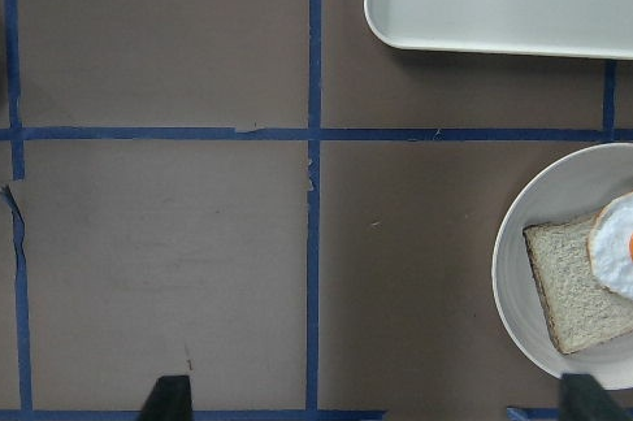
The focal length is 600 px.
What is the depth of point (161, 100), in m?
0.48
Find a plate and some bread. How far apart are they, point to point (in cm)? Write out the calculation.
Plate: pixel (584, 181), depth ~ 48.7 cm
Bread: pixel (586, 315), depth ~ 48.7 cm
Offset across the image ~ 10.8 cm
Depth offset = 48.7 - 48.7 = 0.0 cm
Distance = sqrt(offset across the image**2 + depth offset**2) = sqrt(10.8**2 + 0.0**2) = 10.8 cm
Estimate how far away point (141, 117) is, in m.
0.49
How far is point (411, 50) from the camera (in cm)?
48.6
